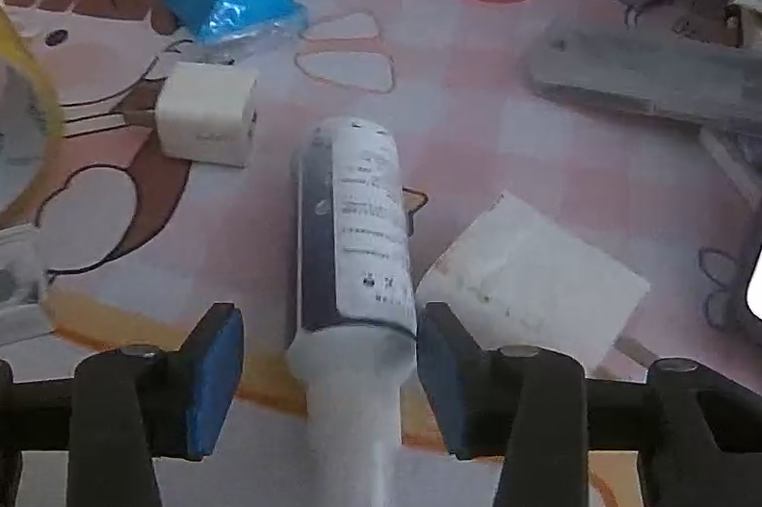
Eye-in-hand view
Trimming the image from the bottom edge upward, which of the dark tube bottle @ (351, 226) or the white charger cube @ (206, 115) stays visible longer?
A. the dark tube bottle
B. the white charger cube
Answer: B
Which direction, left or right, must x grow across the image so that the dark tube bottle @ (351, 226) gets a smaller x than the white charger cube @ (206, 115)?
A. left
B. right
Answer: A
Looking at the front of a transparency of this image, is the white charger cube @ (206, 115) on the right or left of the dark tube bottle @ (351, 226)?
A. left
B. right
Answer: A
